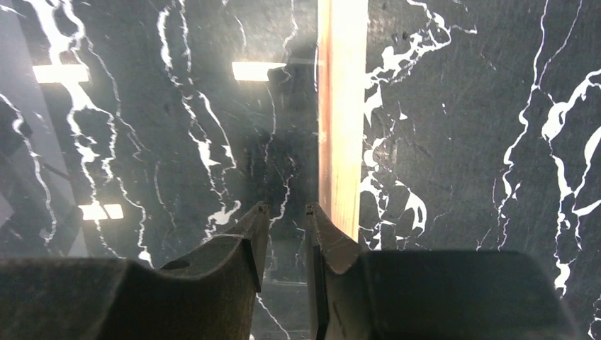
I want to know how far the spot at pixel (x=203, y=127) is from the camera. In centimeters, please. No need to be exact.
Approx. 16 centimetres.
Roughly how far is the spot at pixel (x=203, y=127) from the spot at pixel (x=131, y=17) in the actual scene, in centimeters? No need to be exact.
Approx. 6 centimetres.
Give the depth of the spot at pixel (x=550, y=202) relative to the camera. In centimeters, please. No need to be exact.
Approx. 18 centimetres.
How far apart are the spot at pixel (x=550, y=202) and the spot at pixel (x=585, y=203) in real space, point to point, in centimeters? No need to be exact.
Approx. 2 centimetres.
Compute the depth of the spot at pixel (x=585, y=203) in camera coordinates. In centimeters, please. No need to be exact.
Approx. 19 centimetres.
